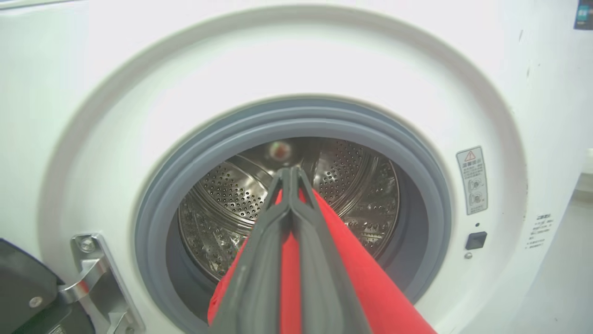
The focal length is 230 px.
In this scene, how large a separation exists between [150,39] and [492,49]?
0.255 meters

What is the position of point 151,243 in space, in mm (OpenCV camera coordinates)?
(-143, 82, 227)

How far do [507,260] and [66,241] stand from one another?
0.482 m

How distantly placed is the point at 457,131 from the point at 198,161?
241 mm

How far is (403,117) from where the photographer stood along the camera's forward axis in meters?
0.205

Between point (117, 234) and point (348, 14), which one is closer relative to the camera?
point (348, 14)

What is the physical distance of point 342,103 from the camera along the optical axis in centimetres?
19.6

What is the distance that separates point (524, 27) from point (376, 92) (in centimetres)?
12.5

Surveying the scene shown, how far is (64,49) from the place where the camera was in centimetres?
14.8

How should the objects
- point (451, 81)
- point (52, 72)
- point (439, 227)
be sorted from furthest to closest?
point (439, 227), point (451, 81), point (52, 72)

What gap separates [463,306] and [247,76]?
0.397 metres

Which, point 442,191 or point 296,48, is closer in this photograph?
point 296,48

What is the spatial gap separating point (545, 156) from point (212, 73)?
0.319 metres

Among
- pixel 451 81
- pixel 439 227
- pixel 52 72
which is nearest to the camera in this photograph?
pixel 52 72

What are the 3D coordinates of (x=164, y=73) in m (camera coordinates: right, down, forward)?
(-0.099, -0.067, 0.172)

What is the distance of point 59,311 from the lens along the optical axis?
0.592 ft

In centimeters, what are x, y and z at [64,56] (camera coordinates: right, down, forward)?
(-15.9, -7.3, 15.0)

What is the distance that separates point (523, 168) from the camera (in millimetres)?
218

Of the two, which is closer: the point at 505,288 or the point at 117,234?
the point at 117,234

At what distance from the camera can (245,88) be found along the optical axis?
184 mm

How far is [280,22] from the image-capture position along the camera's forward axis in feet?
0.540

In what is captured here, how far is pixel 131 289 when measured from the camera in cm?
24.7

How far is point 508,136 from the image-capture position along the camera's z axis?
8.27 inches
